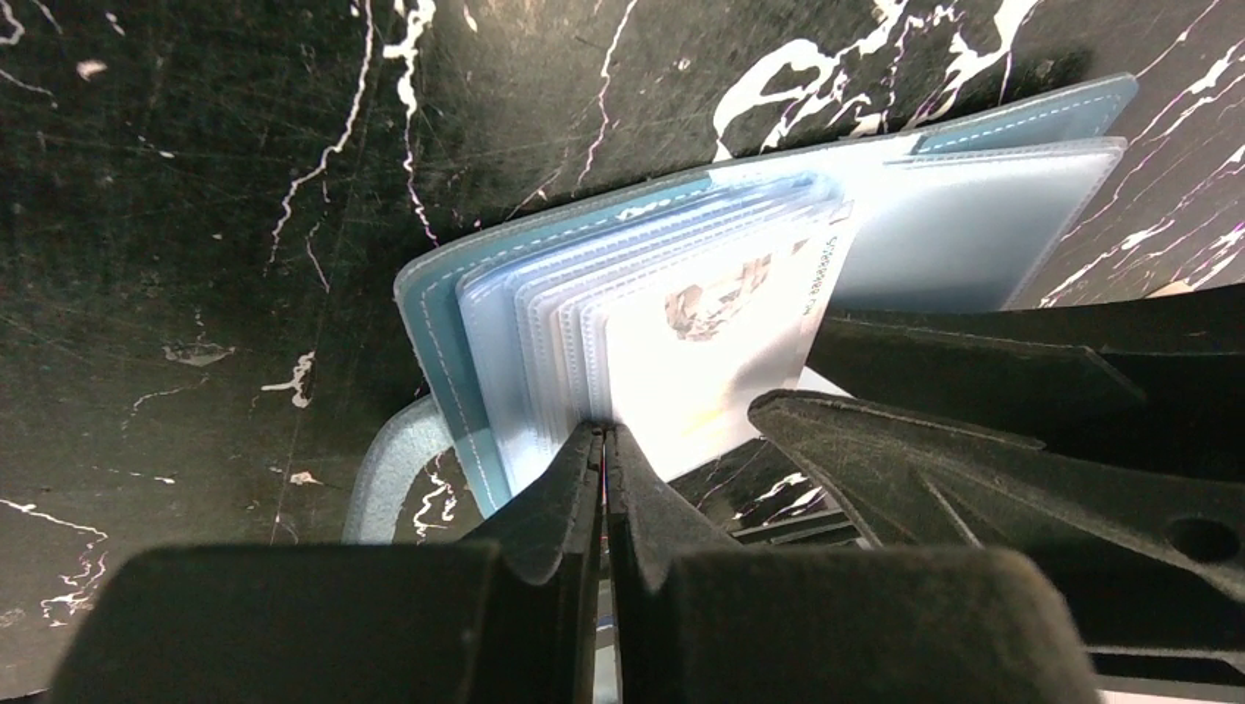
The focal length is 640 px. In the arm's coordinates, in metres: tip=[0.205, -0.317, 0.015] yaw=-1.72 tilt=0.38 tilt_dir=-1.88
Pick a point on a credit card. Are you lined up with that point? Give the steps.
Credit card: at (705, 316)
Going straight down, the gripper lands at: (581, 388)
Error right in the image: about 0.022 m
Error up in the image: about 0.034 m
Image right, in the arm's axes = (cos(yaw), sin(yaw)) = (cos(-1.72), sin(-1.72)) = (-0.149, -0.989)
Image up, in the arm's axes = (-sin(yaw), cos(yaw)) = (0.989, -0.149)
Move = error right * image right + error up * image up = 0.022 * (-0.149, -0.989) + 0.034 * (0.989, -0.149) = (0.030, -0.027) m
New position = tip + move = (0.205, -0.317) + (0.030, -0.027) = (0.235, -0.344) m
Distance to move = sqrt(0.030^2 + (-0.027)^2) = 0.040 m
Lined up (within 0.02 m)? 0.040 >= 0.02, so no
